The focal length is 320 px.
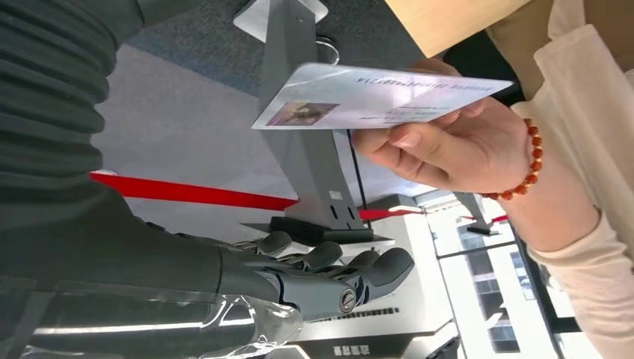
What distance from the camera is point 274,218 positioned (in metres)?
1.120

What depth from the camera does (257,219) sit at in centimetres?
110.3

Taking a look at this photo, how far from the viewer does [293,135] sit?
1.201 metres
